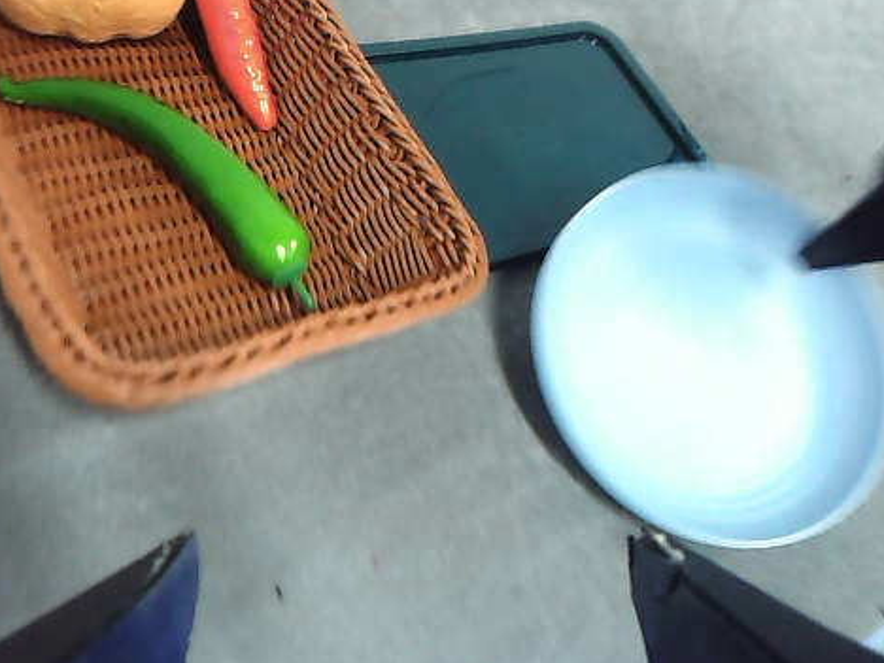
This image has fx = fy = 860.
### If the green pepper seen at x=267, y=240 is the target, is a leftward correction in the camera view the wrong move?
no

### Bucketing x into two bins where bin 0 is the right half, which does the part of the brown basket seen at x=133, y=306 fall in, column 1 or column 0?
column 1

